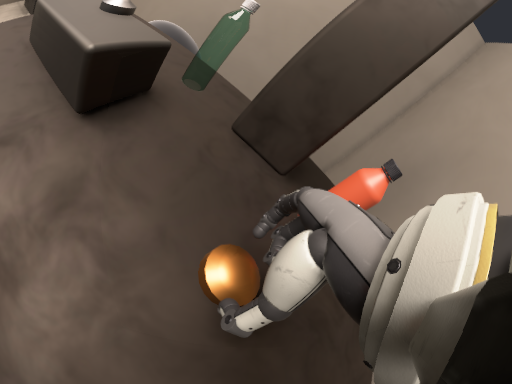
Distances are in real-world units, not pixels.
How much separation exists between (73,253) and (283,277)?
0.14m

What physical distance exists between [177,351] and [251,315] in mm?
78

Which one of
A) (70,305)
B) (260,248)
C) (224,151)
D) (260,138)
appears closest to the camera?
(70,305)

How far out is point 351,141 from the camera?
39.65 inches

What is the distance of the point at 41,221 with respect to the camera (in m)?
0.08

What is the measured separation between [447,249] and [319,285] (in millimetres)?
56

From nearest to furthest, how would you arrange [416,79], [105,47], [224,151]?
[105,47] < [224,151] < [416,79]

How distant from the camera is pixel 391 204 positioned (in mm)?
540

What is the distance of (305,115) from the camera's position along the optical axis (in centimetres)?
25.0

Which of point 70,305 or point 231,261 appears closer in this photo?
point 70,305

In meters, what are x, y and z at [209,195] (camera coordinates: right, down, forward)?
(-0.049, 0.004, 0.206)

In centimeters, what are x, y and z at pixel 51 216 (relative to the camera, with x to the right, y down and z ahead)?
(-15.0, 1.8, 8.9)

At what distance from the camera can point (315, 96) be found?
0.23 m

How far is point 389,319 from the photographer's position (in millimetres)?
30

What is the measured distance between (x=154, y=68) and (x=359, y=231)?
0.27m

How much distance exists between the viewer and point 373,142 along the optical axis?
2.947 feet

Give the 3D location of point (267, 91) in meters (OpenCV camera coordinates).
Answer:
(0.016, -0.137, 0.246)

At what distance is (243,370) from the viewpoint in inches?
4.71

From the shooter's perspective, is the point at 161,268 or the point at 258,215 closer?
the point at 161,268

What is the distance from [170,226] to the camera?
6.23 inches

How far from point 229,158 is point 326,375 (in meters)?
0.31

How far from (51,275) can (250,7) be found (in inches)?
14.60

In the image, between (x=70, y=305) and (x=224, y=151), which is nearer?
(x=70, y=305)
